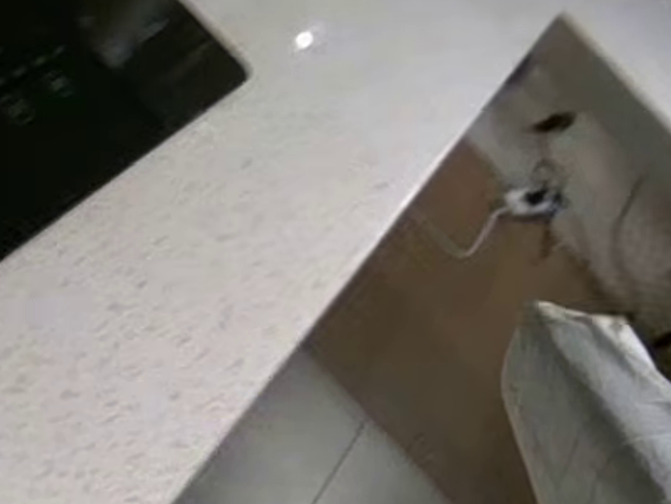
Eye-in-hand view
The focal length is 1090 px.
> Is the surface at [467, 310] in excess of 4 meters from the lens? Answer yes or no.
no
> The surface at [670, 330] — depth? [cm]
It's about 238.3 centimeters away.
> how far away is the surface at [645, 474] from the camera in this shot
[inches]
I'd estimate 4.3 inches.
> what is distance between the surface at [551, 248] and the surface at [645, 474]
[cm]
approx 225.6 centimeters
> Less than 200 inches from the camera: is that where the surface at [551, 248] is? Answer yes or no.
yes
